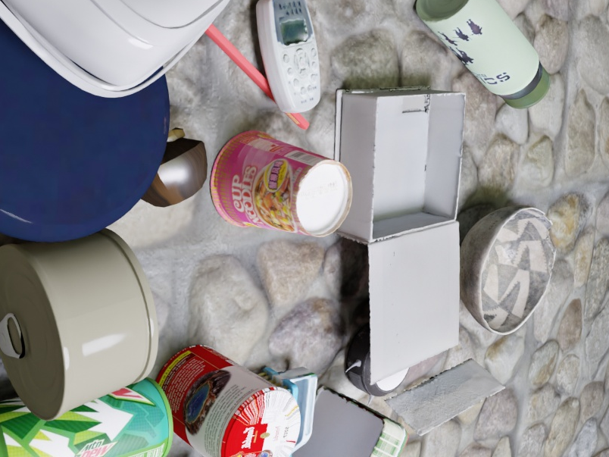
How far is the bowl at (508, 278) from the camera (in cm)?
94.9
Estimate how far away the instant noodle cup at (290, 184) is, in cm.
64.9
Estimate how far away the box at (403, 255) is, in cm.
80.1
